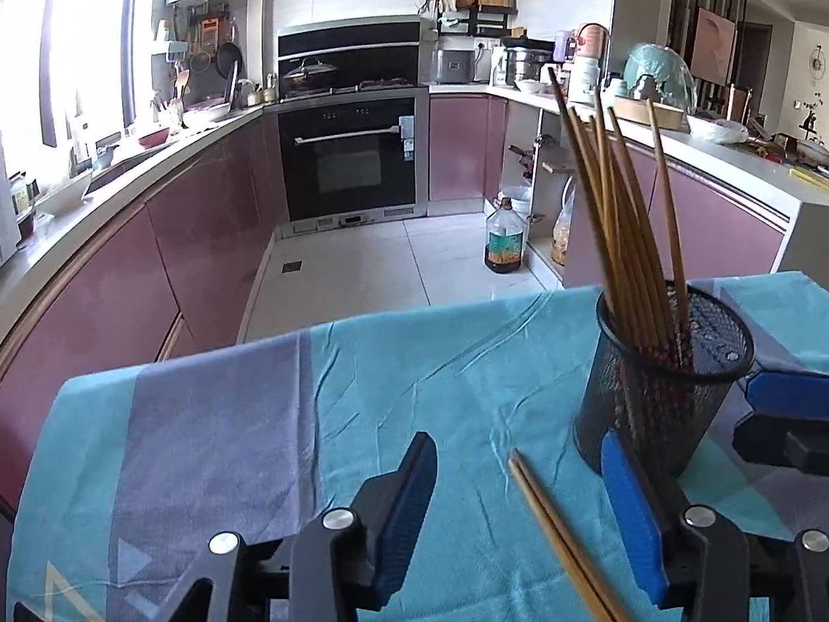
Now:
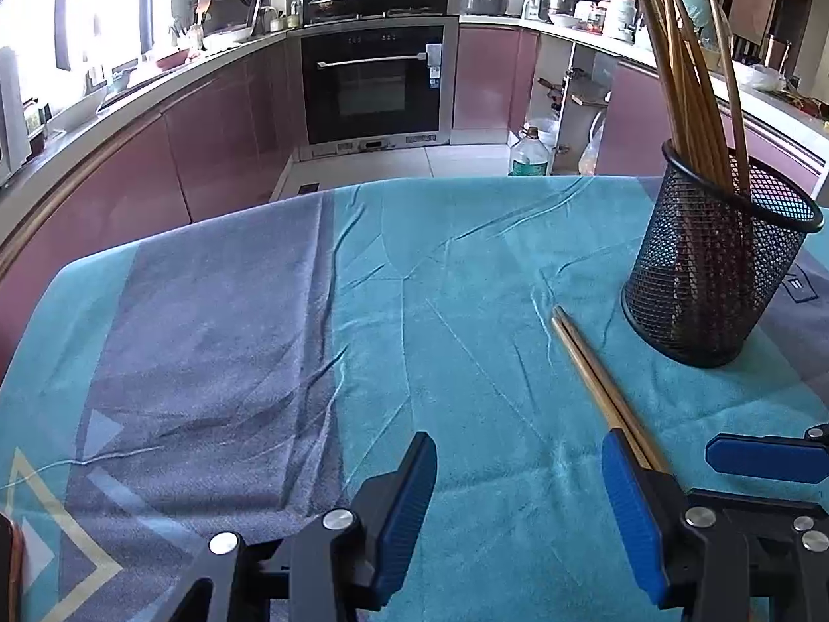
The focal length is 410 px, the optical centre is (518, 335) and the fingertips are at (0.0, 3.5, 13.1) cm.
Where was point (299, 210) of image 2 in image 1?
[280, 350]
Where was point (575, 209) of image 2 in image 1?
[532, 333]
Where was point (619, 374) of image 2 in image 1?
[567, 508]
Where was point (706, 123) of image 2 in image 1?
[643, 262]
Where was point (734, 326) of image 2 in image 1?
[675, 452]
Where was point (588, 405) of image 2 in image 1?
[540, 539]
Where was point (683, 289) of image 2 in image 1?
[624, 426]
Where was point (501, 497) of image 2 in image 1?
[469, 620]
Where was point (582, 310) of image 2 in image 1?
[536, 447]
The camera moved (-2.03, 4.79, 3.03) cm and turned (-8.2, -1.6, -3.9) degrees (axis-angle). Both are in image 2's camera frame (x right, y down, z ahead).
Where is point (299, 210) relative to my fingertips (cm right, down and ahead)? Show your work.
Same point in image 1: (280, 350)
Lens distortion: too large to triangulate
Estimated depth: about 24.8 cm
Right of the camera: about -15.4 cm
Down from the camera: about -8.8 cm
Offset = (right, down, depth) - fingertips = (-15.4, -8.8, 24.8) - (0.0, 3.5, 13.1) = (-15.4, -12.3, 11.7) cm
Between the fingers? no
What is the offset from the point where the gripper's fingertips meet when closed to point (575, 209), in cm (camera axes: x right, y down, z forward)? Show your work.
Same point in image 1: (532, 333)
Lens distortion: too large to triangulate
Estimated depth: about 29.9 cm
Right of the camera: about 4.3 cm
Down from the camera: about -9.6 cm
Offset = (right, down, depth) - fingertips = (4.3, -9.6, 29.9) - (0.0, 3.5, 13.1) = (4.3, -13.1, 16.8) cm
Between the fingers? no
